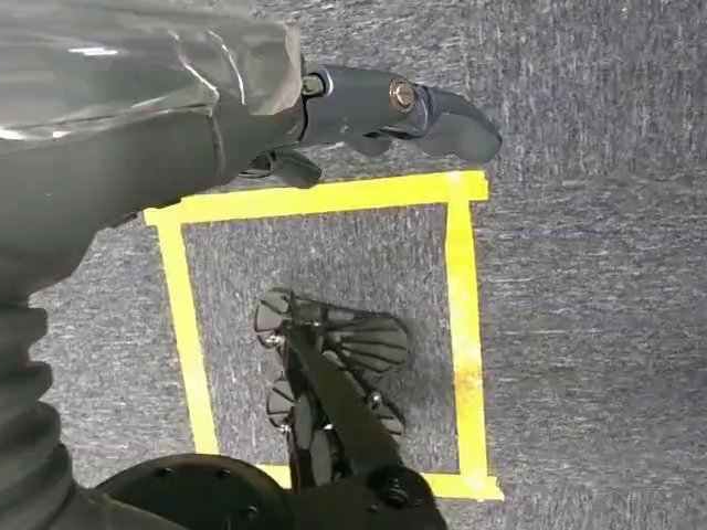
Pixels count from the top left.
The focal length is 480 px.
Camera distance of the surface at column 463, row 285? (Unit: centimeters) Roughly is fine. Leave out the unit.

53

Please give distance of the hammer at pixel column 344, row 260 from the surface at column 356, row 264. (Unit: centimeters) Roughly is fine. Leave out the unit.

not found

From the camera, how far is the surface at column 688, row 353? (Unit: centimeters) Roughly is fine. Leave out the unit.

50

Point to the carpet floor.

column 631, row 332

